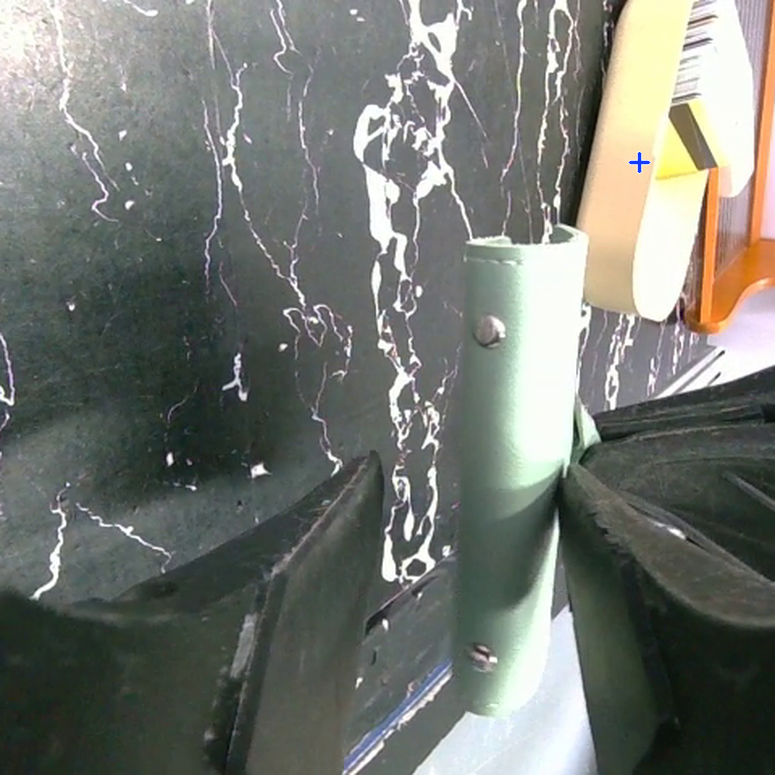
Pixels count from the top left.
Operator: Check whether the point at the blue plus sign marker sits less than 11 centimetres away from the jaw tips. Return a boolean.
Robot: False
